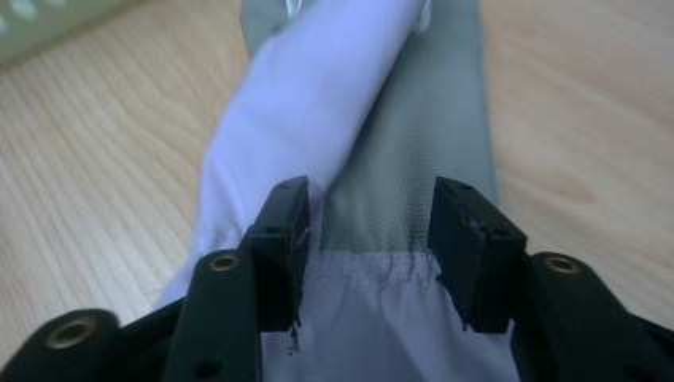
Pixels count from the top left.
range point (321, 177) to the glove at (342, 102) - 0.03 metres
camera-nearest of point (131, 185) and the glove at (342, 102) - The glove at (342, 102)
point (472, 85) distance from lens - 0.16 metres
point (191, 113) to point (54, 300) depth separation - 0.04 metres
